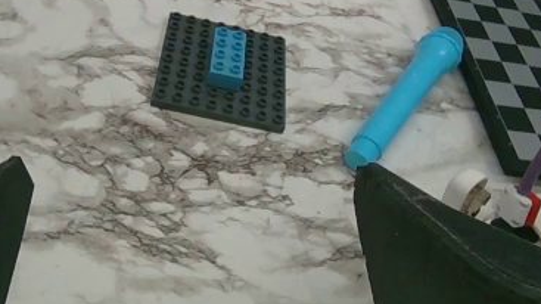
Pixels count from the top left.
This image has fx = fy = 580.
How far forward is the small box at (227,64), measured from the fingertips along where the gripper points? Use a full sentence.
The axial distance from the jaws to the small box at (227,64) is 30.1cm.

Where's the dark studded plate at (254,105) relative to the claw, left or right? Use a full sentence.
In the photo, the dark studded plate at (254,105) is found to the right of the gripper.

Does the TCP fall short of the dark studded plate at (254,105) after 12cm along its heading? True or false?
true

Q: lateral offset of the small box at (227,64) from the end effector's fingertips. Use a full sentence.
Measured sideways from the fingers, the position of the small box at (227,64) is 2.0cm right.

